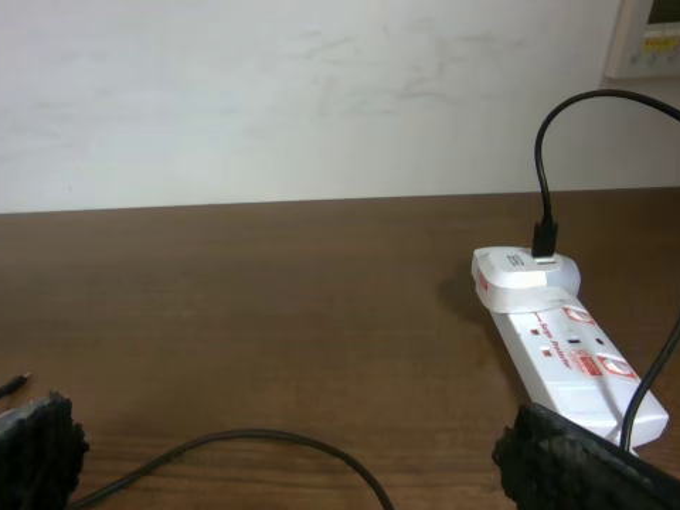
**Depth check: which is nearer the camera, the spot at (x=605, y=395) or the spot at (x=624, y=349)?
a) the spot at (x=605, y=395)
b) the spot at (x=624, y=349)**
a)

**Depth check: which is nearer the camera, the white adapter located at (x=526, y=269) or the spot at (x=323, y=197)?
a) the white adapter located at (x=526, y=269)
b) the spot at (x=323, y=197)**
a)

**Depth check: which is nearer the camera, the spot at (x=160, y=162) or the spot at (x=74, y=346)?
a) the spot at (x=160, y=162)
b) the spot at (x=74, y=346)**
b)

